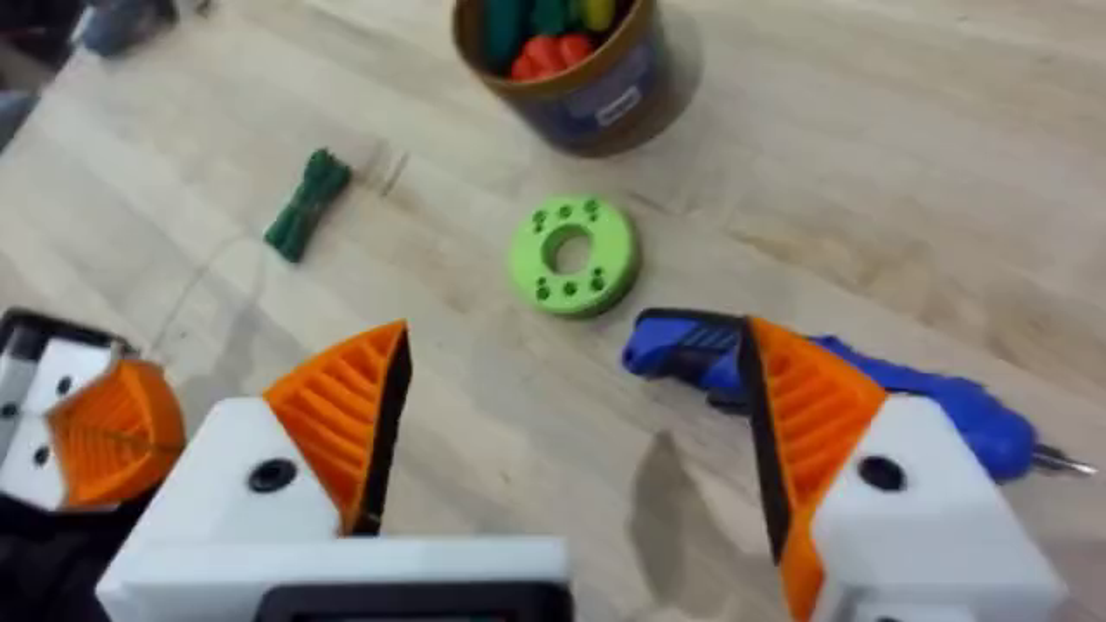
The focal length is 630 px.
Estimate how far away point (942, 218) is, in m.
0.364
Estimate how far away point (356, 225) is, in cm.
53.1
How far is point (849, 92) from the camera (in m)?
0.409
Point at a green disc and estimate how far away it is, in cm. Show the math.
Location: (578, 294)
Edges: (510, 256), (636, 256)
Size in pixels = 636 - 510 = 126 px
Physical size ≈ 8.9 cm
Depth = focal length * physical size / size in pixels = 630 * 8.9 / 126 = 44.5 cm
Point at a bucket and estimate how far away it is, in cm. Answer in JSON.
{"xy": [590, 106], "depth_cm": 40.7}
